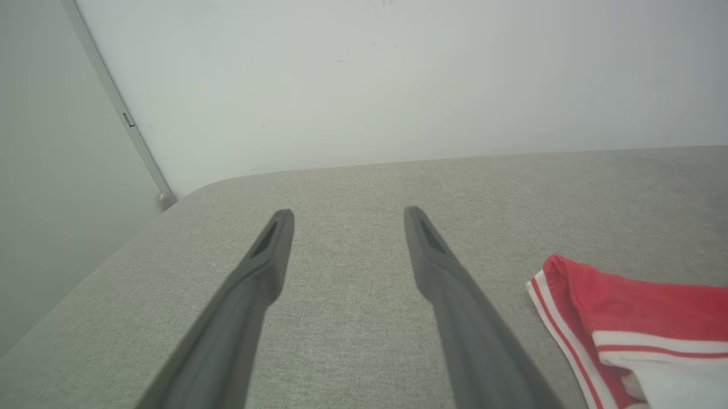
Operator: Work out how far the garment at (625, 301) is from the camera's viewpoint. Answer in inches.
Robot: about 6.5 inches
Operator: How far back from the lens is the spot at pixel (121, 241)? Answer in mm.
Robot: about 664 millimeters
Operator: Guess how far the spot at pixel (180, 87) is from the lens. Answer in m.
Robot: about 0.646 meters
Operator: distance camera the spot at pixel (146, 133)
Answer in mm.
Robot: about 720 millimeters
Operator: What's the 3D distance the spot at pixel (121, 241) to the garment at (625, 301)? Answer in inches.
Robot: about 36.0 inches
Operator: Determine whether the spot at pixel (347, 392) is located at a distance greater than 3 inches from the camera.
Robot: yes
